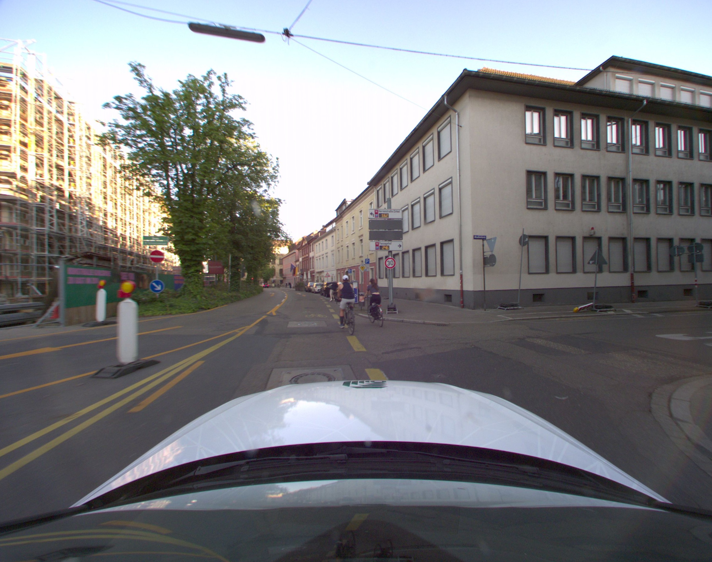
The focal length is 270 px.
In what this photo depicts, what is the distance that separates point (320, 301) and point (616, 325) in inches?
682

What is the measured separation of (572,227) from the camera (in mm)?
14700

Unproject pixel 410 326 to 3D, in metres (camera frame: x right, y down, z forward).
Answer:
(1.70, 1.62, 9.16)

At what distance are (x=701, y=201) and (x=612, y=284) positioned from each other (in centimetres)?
888

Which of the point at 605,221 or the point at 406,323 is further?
the point at 605,221

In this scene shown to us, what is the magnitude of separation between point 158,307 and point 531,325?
50.2 feet

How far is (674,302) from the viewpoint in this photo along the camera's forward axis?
15.3m

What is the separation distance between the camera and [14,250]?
20.2m

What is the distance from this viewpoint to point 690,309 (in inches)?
508

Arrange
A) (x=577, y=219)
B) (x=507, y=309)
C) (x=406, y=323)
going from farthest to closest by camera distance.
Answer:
(x=577, y=219), (x=507, y=309), (x=406, y=323)

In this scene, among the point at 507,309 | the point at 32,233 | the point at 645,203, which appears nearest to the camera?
the point at 507,309

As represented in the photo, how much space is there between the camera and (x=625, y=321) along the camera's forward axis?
31.0 feet

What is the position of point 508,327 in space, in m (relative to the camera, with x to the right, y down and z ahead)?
(4.76, 1.54, 8.61)

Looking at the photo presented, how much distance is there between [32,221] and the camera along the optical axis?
840 inches

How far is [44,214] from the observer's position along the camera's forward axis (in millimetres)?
24630

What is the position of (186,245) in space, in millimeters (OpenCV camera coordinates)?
(-9220, -1765, 14111)

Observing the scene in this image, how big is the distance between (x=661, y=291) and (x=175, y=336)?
2475 cm

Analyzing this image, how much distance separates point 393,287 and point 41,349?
20.1 m

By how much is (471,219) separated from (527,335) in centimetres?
783

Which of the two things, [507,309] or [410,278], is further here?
[410,278]

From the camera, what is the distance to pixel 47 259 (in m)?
25.4

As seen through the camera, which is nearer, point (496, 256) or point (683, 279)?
point (496, 256)

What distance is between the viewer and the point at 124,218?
41488 mm
